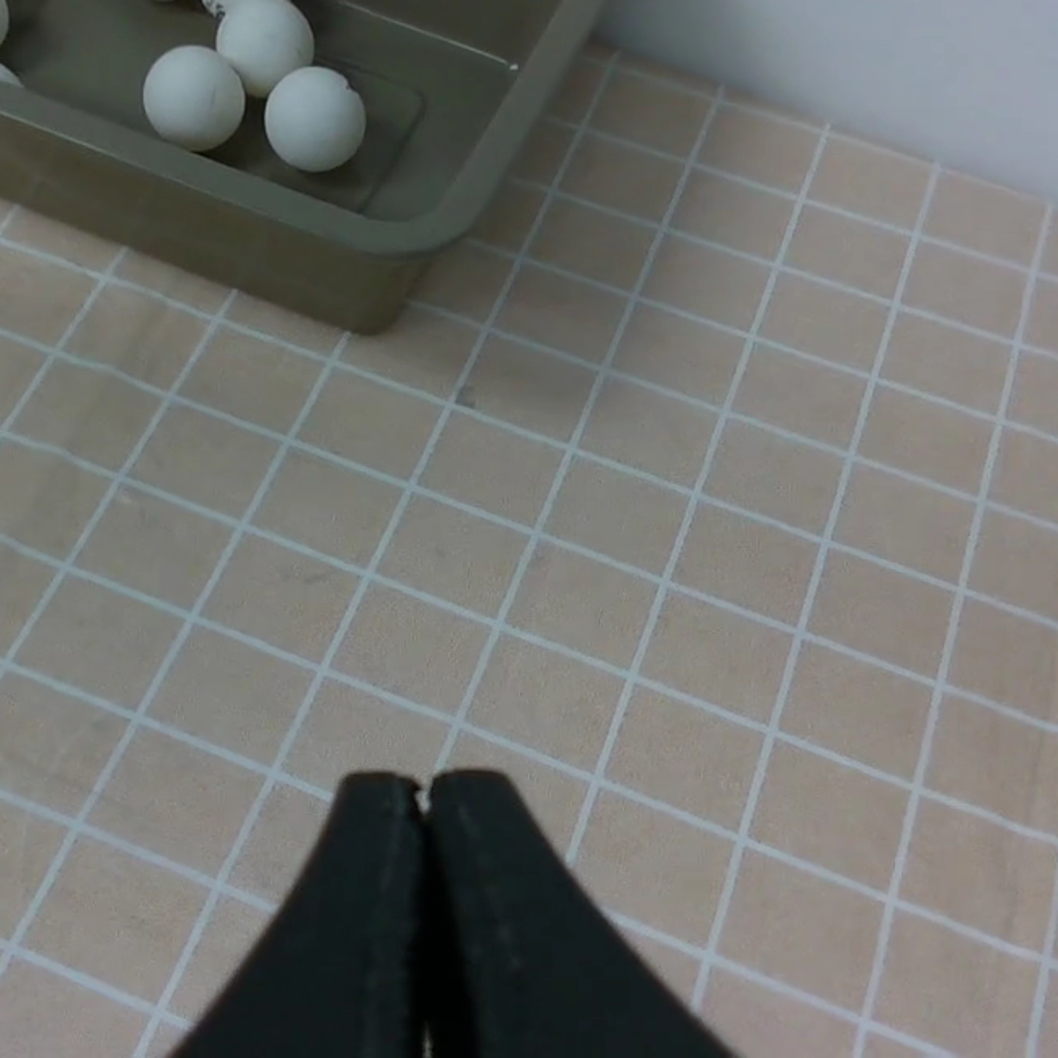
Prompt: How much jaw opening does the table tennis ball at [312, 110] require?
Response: 3.9 centimetres

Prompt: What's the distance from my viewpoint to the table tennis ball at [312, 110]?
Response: 57.4 centimetres

